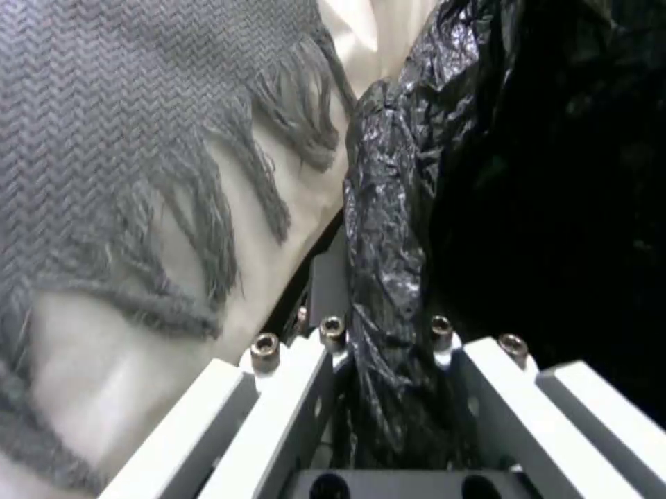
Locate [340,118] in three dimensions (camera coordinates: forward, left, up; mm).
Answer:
(351, -9, 100)

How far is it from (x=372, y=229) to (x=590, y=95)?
0.430 feet

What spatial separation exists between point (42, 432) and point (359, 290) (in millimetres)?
182

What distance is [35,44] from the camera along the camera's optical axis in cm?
18.1

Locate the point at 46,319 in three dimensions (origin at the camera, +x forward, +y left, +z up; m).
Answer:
(0.175, 0.149, -0.028)

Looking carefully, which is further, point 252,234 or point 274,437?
point 252,234

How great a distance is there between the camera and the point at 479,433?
8.4cm

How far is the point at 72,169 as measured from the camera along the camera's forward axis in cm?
18.4

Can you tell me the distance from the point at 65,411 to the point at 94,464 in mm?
27

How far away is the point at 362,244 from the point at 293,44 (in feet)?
0.811

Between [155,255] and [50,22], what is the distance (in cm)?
11.1

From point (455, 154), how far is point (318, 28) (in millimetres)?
254

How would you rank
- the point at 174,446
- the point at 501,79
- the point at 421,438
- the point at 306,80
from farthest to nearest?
the point at 306,80 > the point at 501,79 > the point at 421,438 > the point at 174,446

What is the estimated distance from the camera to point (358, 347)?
10.0 cm

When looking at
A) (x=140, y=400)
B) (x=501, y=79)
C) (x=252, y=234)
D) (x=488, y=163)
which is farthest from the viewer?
(x=252, y=234)

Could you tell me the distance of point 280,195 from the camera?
0.293 m

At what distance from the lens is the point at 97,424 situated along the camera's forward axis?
189mm

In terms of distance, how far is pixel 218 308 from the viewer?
24.0 centimetres

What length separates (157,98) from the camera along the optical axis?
0.221m

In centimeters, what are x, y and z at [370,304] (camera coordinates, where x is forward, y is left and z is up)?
(10.0, -1.1, -1.3)

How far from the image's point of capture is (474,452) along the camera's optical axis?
0.088m

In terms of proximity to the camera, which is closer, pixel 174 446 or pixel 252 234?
pixel 174 446

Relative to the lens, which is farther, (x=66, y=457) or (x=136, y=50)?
(x=136, y=50)
